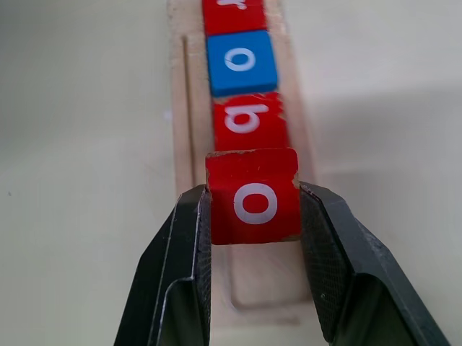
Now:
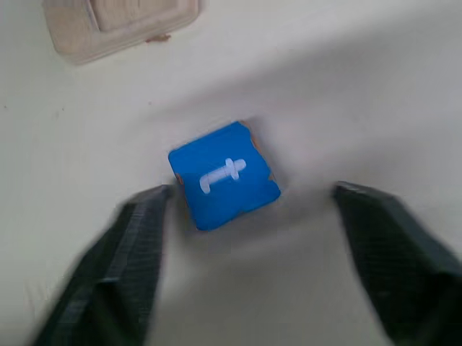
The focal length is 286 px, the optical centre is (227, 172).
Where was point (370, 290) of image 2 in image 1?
on the gripper
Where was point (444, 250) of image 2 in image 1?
on the gripper
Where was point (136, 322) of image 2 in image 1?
on the gripper
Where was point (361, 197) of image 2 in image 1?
on the gripper
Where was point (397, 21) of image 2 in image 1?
out of view
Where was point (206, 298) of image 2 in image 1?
out of view
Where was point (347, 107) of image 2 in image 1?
out of view
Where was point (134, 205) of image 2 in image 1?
on the gripper
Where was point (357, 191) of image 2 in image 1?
on the gripper
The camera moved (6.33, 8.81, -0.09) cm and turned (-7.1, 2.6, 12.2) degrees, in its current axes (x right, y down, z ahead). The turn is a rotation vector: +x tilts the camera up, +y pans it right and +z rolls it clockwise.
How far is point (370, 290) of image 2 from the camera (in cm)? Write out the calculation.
Same point in image 1: it moves with the camera, so can't triangulate
Depth ≈ 7.6 cm
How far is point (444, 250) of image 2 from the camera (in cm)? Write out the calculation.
Same point in image 1: it moves with the camera, so can't triangulate
Depth ≈ 6.3 cm
